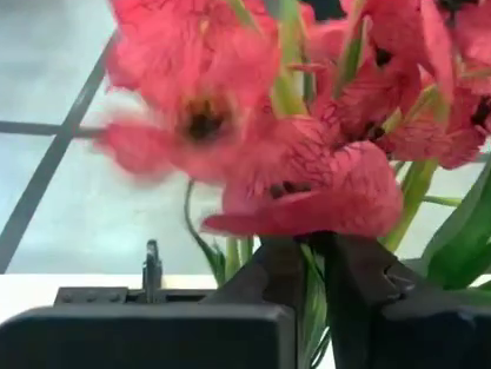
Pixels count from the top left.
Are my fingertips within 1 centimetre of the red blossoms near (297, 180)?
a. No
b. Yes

a

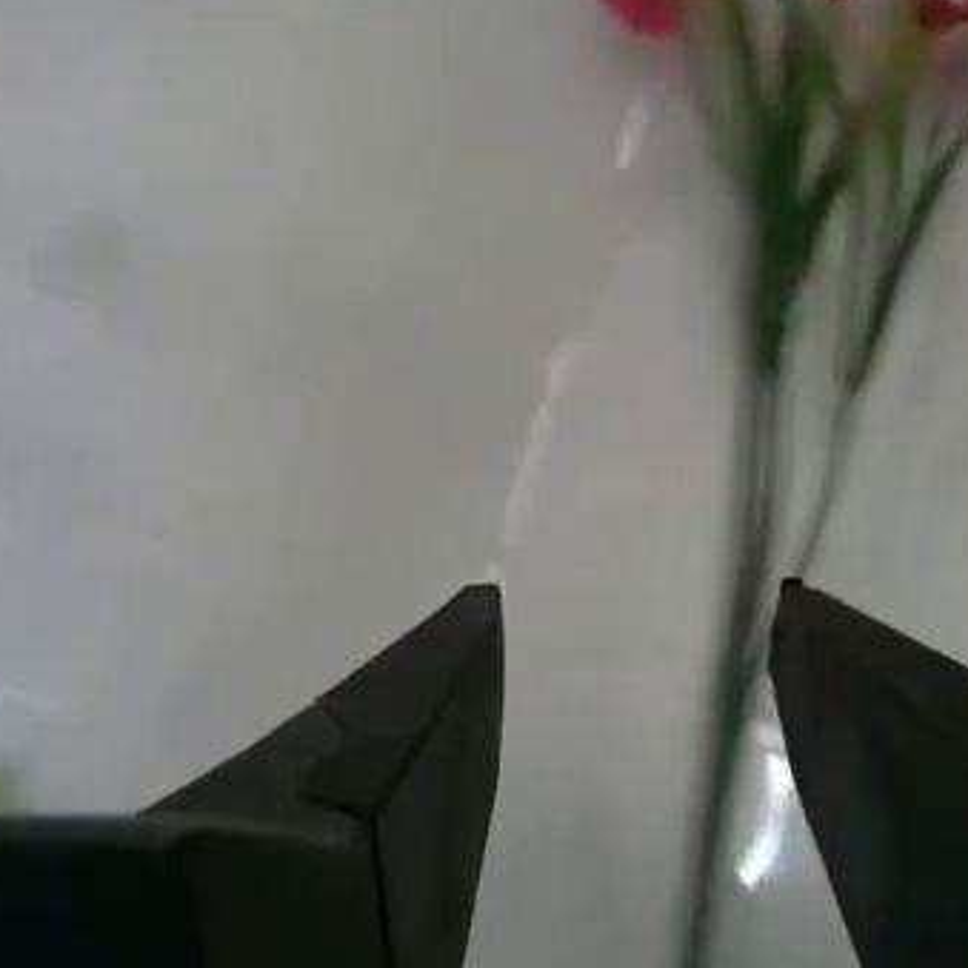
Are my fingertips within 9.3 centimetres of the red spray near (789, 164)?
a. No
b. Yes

a

